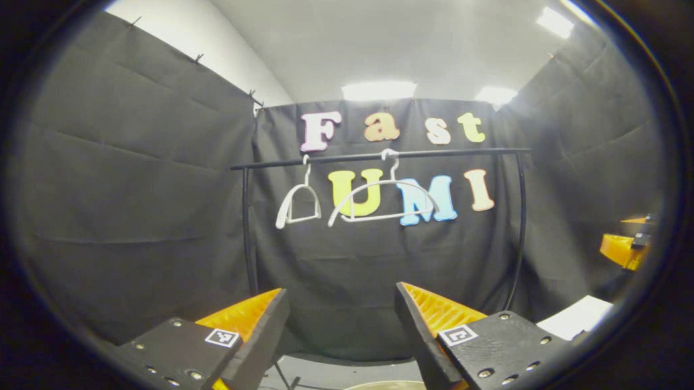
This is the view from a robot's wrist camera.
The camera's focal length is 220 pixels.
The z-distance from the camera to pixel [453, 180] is 1.17 m.
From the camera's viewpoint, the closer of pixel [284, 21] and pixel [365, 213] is pixel [365, 213].
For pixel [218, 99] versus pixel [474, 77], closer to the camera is pixel [218, 99].
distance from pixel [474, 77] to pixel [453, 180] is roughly 2.46 m
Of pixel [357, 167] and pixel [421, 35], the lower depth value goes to pixel [357, 167].
